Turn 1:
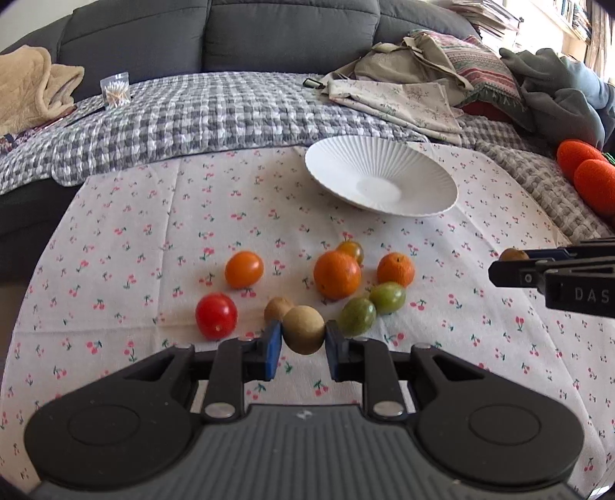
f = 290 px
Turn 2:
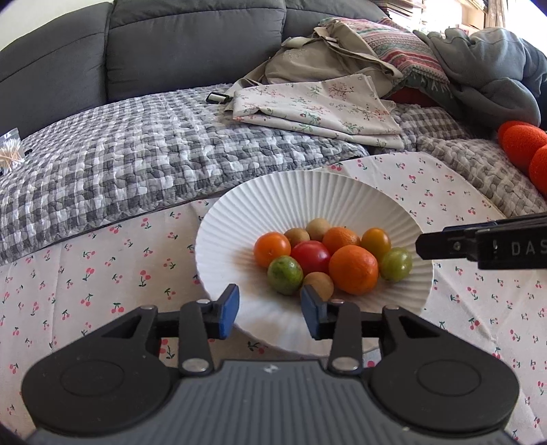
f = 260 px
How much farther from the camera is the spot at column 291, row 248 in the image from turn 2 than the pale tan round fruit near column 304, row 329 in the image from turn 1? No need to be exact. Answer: 10cm.
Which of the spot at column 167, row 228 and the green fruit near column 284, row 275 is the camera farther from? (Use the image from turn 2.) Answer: The spot at column 167, row 228.
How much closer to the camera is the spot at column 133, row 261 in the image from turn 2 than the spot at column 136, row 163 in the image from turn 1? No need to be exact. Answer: 17cm.
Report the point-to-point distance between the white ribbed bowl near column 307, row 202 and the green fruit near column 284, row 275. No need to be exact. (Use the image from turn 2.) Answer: 12cm.
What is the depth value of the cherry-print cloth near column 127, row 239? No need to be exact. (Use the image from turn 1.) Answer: 29cm.
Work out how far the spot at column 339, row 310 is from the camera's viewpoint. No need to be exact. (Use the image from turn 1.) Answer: 25cm.
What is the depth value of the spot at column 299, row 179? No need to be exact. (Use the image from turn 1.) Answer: 40cm.
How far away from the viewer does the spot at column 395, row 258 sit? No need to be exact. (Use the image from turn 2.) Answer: 19cm.
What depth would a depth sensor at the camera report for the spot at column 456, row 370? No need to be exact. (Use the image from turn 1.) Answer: 8cm.
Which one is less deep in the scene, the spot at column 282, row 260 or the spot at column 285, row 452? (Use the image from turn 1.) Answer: The spot at column 285, row 452.
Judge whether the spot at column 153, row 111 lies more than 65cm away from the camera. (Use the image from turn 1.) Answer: No.
